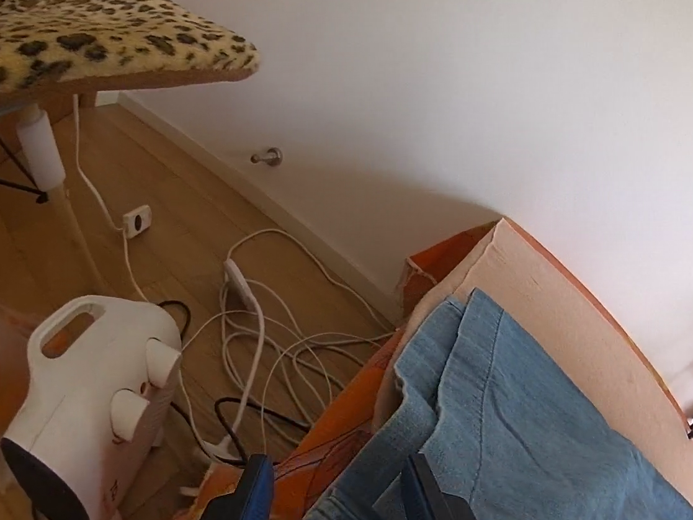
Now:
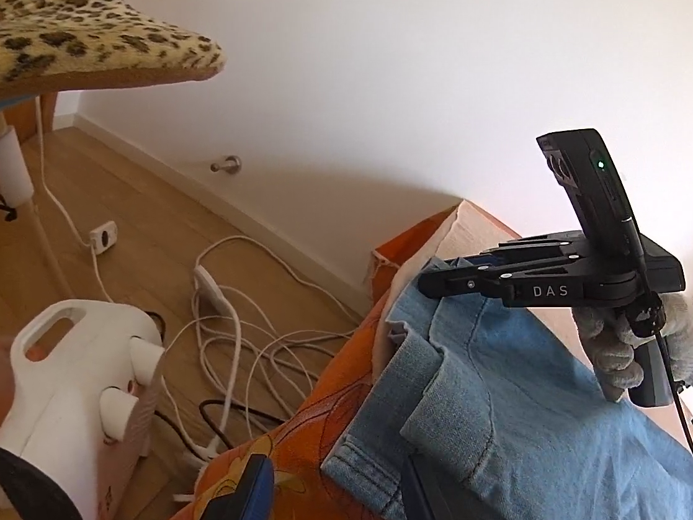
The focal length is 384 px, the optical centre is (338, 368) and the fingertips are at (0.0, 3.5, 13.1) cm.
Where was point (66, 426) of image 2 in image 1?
[77, 425]
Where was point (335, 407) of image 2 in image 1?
[328, 455]
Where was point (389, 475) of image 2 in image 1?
out of view
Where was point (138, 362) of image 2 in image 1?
[154, 364]
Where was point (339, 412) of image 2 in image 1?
[331, 461]
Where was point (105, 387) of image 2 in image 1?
[118, 389]
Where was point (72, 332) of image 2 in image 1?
[92, 329]
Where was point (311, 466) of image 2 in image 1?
[295, 514]
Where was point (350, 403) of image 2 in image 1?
[344, 452]
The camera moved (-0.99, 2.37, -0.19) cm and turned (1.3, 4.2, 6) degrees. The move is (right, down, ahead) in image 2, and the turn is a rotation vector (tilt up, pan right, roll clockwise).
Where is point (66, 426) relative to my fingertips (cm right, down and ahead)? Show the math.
In image 1: (77, 425)
Lens distortion: too large to triangulate
Estimated depth ≈ 19.2 cm
Right of the camera ≈ -16.8 cm
Down from the camera ≈ 3.6 cm
From the fingertips = (right, down, depth) - fingertips = (-16.8, 3.6, 19.2) - (0.0, 3.5, 13.1) = (-16.8, 0.1, 6.1) cm
Between the fingers? no
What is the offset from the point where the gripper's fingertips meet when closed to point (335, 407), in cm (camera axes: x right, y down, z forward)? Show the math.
In image 1: (328, 455)
Lens distortion: small
Without the rotation = (328, 455) rotated by (-1.3, -4.2, -6) degrees = (309, 467)
Parallax in y = 467 - 407 = 60 px
Pixels from centre = 467 - 368 = 99 px
Depth = (focal length · move down - pixels from centre · move ahead) / parallax = (384 · 2.37 - 99 · (-0.19)) / 60 = (910.08 - (-18.81)) / 60 = 928.89 / 60 = 15.5 cm
Right of the camera = (x - centre x) · depth / focal length = (335 - 338) · 15.5 / 384 = -0.1 cm
Down from the camera = (y - centre y) · depth / focal length = (407 - 368) · 15.5 / 384 = 1.6 cm
From the fingertips = (right, down, depth) - fingertips = (-0.1, 1.6, 15.5) - (0.0, 3.5, 13.1) = (-0.1, -1.9, 2.4) cm
Between the fingers? no
